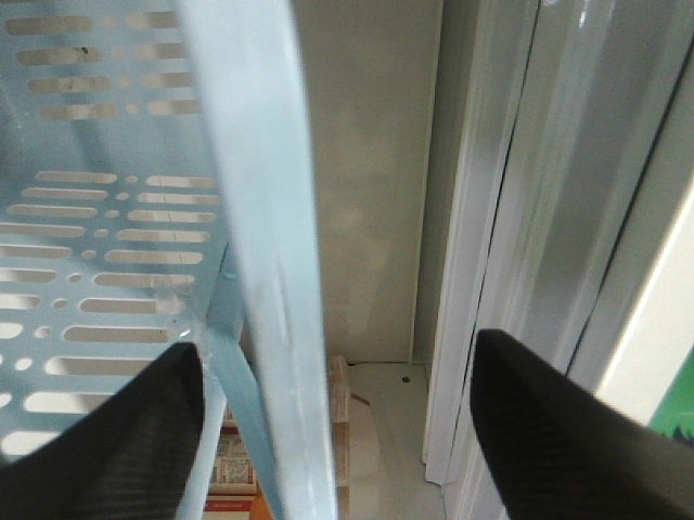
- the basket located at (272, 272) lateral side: left
